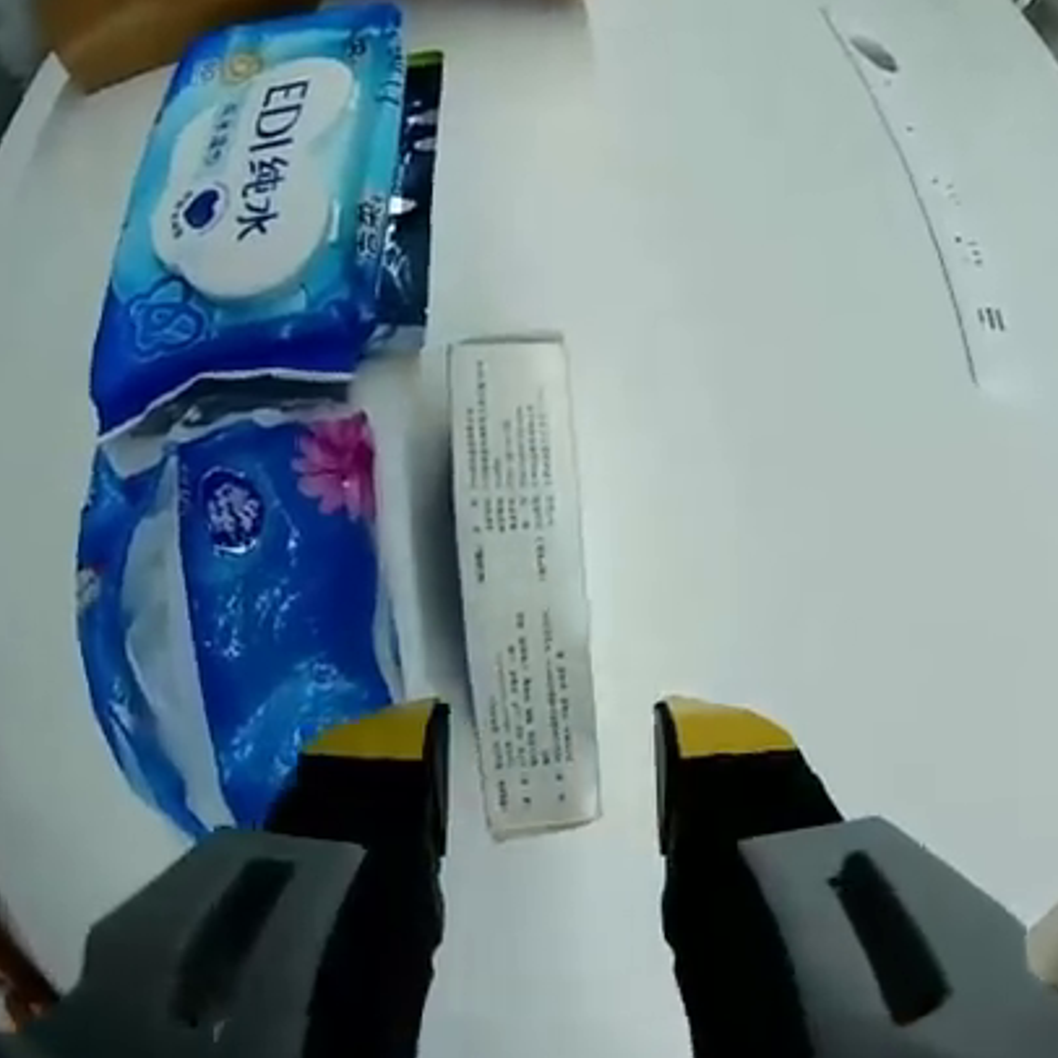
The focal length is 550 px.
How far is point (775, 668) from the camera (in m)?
0.185
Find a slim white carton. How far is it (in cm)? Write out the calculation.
Position in the image: (514, 618)
Edges: (461, 590), (583, 580)
Apparent span = sqrt((583 - 461)**2 + (590 - 580)**2) = 122 px
Real span ~ 2.7 cm
Depth = focal length * real span / apparent span = 550 * 2.7 / 122 = 12.2 cm
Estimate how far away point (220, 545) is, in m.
0.118
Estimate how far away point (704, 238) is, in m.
0.207
